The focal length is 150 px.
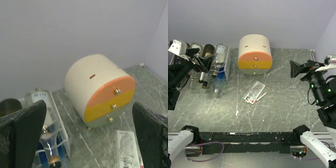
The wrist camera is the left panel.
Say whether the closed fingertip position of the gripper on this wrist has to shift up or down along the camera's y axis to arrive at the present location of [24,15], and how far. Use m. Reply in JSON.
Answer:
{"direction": "up", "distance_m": 0.249}

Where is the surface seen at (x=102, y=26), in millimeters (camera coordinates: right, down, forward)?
(88, -265, 695)

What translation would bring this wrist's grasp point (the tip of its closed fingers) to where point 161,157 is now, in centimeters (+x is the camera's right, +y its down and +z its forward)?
(3.7, 2.1, -7.2)

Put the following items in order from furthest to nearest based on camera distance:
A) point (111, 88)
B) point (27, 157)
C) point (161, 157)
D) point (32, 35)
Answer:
point (32, 35), point (111, 88), point (27, 157), point (161, 157)

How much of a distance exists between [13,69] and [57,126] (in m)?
0.302

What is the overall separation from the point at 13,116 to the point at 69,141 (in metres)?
0.522

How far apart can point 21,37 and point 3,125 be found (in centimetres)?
53.9

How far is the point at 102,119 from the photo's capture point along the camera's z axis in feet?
1.909

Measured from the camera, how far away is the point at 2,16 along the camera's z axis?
49.4cm

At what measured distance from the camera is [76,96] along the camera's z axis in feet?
1.771

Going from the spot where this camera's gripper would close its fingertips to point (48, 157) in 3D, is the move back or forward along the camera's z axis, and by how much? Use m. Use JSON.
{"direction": "forward", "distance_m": 0.279}

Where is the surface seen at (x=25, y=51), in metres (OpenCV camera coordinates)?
(-0.225, -0.124, 0.596)

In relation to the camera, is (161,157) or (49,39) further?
(49,39)

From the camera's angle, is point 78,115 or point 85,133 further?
point 78,115

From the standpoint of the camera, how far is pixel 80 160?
534mm

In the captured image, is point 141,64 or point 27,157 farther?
point 141,64

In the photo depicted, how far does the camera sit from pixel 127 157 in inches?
21.34

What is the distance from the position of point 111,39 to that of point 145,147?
726 mm

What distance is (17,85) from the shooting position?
66.7 centimetres

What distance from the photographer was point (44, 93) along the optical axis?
1.664 ft

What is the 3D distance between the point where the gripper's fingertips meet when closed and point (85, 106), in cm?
34.6

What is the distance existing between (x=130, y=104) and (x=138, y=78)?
23.2 cm

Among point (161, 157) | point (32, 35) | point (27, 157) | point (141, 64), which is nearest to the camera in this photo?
point (161, 157)

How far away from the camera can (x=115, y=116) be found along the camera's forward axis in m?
0.621

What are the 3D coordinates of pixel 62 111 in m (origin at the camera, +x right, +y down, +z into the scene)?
(-0.095, 0.125, 0.687)

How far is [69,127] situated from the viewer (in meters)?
0.631

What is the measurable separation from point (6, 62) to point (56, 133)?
33.0cm
